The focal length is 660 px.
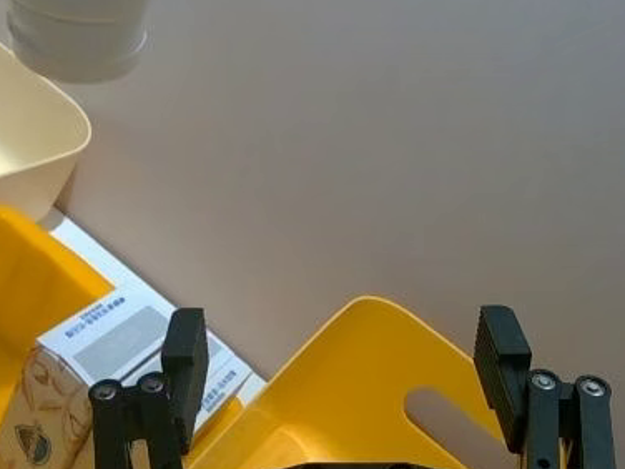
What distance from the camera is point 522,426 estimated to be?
147mm

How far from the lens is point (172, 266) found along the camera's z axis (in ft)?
1.547

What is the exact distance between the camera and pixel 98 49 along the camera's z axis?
21.9 centimetres

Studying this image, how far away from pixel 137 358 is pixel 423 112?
0.670 ft

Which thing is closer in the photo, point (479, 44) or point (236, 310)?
point (479, 44)

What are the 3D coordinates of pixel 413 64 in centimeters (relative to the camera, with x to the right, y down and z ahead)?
(5.6, -9.5, 36.2)

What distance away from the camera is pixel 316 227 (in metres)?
0.416

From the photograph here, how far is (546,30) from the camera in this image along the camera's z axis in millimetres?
330

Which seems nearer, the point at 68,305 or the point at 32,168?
the point at 68,305

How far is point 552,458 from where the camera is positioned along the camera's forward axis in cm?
13.3

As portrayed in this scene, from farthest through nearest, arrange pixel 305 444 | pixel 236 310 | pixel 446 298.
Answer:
pixel 236 310, pixel 305 444, pixel 446 298

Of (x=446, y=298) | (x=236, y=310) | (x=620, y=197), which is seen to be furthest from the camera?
(x=236, y=310)

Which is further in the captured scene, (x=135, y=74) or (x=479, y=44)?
(x=135, y=74)

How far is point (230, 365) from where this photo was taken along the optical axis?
0.976ft

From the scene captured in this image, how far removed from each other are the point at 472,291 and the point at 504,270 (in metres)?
0.023

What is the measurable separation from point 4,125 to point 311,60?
0.820ft

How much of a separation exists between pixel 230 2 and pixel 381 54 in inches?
3.98

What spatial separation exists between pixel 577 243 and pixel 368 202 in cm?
12.0

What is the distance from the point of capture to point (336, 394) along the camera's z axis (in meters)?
0.417

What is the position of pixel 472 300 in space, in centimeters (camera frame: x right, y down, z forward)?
(9.5, 3.9, 39.1)

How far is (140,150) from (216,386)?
22.3 cm

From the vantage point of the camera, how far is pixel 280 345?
456 millimetres

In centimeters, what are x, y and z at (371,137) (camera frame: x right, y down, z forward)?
(3.5, -5.8, 38.4)
